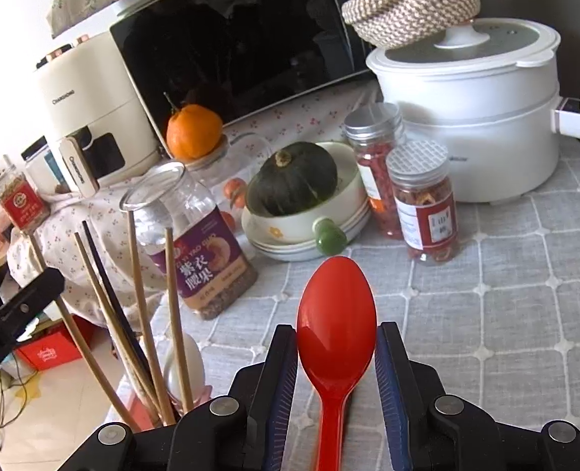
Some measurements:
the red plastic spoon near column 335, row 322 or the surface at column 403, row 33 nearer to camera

The red plastic spoon near column 335, row 322

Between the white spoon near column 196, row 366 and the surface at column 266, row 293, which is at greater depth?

The surface at column 266, row 293

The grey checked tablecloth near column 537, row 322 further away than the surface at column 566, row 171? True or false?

False

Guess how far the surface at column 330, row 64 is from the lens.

About 569 millimetres

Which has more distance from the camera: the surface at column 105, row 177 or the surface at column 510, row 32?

The surface at column 105, row 177

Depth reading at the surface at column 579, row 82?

About 396 millimetres

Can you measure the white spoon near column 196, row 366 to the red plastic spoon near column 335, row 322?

About 165 millimetres

